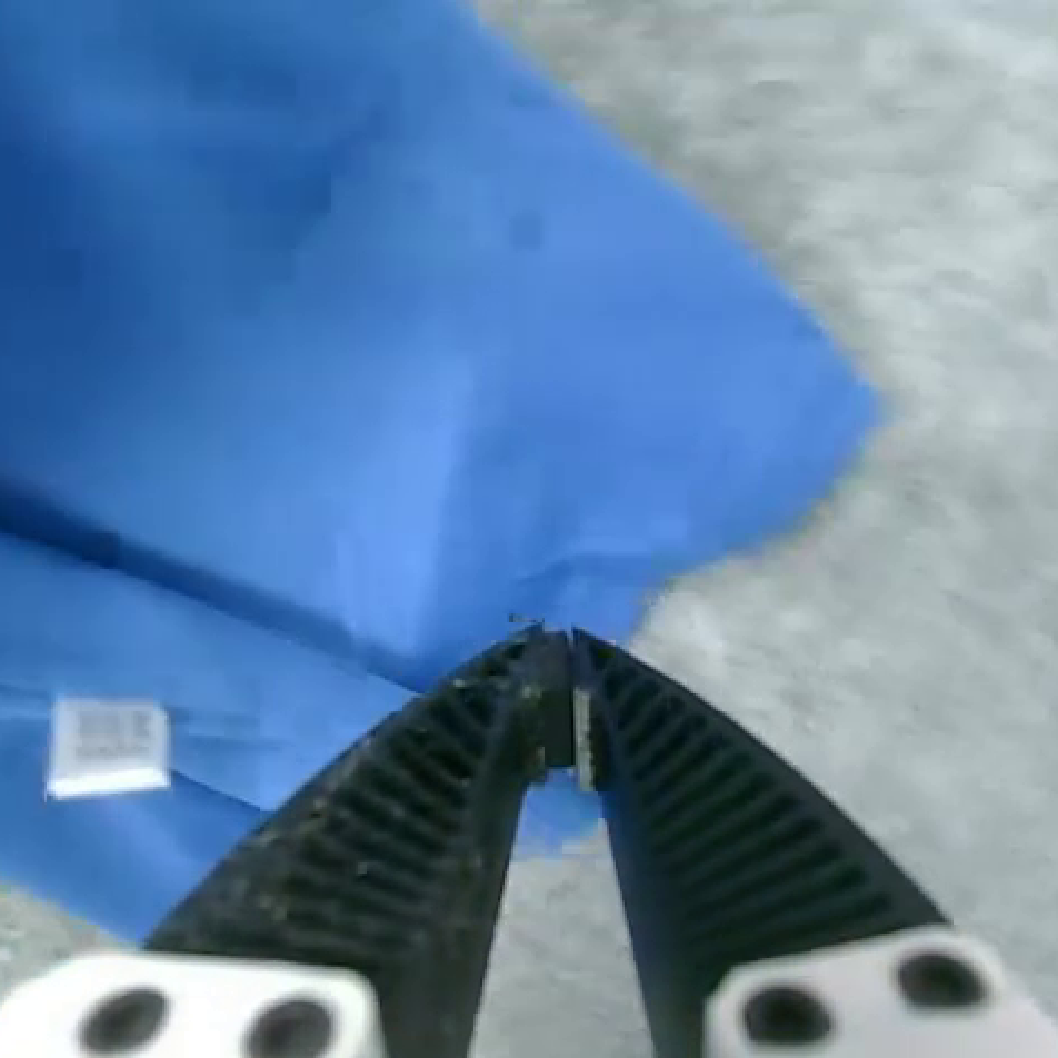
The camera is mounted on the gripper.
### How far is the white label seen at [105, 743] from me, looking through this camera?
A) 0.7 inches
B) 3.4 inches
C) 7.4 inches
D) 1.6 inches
C

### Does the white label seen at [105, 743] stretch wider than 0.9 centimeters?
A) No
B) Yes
B

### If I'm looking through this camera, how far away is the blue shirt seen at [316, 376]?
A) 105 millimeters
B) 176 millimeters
B

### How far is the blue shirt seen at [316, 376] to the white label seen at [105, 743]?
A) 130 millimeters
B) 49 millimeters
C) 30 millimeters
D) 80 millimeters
D

